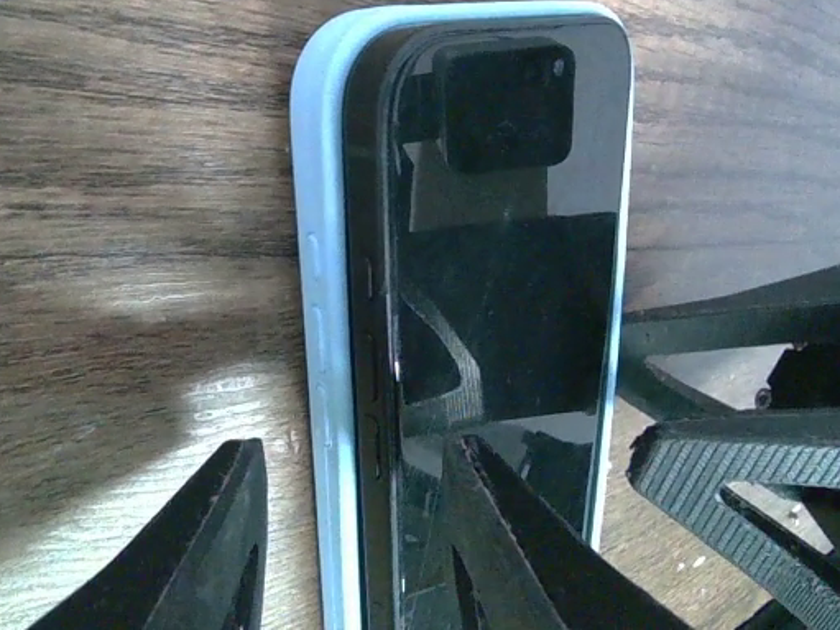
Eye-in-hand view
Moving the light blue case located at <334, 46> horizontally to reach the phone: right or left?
right
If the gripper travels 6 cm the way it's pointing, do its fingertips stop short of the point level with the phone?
no
